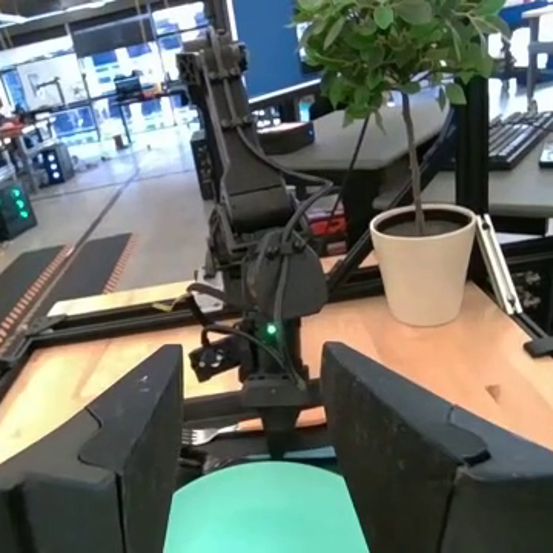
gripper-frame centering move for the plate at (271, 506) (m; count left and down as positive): [-0.040, 0.296]
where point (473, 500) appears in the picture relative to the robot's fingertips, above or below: below
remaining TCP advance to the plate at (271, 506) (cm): 26.4
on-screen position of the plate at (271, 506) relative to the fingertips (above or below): below
